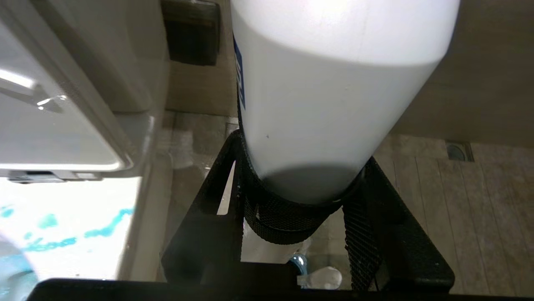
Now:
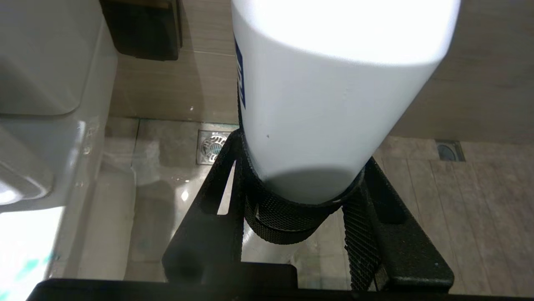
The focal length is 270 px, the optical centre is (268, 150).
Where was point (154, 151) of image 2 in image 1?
[188, 140]
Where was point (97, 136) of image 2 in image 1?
[157, 126]
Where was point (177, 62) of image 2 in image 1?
[215, 66]
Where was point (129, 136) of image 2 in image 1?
[167, 127]
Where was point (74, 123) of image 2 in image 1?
[147, 117]
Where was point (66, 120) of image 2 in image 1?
[142, 115]
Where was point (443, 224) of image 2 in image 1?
[445, 218]
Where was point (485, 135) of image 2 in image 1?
[495, 138]
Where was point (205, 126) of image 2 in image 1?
[232, 120]
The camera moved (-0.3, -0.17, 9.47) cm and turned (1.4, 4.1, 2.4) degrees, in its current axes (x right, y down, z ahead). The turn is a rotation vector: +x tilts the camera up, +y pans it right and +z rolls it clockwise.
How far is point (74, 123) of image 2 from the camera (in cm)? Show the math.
Match in image 1: (147, 117)
Lens distortion: small
With the camera's turn undone = (147, 117) rotated by (-1.4, -4.1, -2.4) degrees = (122, 128)
Shift in x = 122 − 74 = 48 px
Pixels from centre = 122 − 268 = -146 px
Depth = (focal length × move right − pixels from centre × move ahead) ÷ shift = (270 × (-0.3) − (-146) × 9.47) ÷ 48 = (-81 − (-1382.62)) ÷ 48 = 1301.62 ÷ 48 = 27.1 cm
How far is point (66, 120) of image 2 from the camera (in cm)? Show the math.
Match in image 1: (142, 115)
Lens distortion: small
With the camera's turn undone = (142, 115) rotated by (-1.4, -4.1, -2.4) degrees = (117, 126)
Shift in x = 117 − 66 = 51 px
Pixels from centre = 117 − 268 = -151 px
Depth = (focal length × move right − pixels from centre × move ahead) ÷ shift = (270 × (-0.3) − (-151) × 9.47) ÷ 51 = (-81 − (-1429.97)) ÷ 51 = 1348.97 ÷ 51 = 26.5 cm
